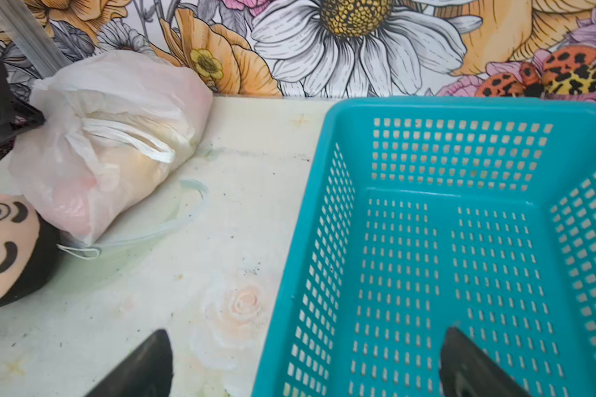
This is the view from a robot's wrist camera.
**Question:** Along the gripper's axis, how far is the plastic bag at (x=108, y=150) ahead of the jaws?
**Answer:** 27.1 centimeters

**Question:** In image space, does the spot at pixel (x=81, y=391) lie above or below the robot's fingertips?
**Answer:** below

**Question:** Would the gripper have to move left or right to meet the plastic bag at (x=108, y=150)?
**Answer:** left

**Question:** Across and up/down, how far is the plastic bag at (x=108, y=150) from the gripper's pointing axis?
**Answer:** 24.1 centimeters left and 5.4 centimeters down

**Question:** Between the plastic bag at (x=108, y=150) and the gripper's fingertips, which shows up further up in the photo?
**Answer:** the plastic bag at (x=108, y=150)

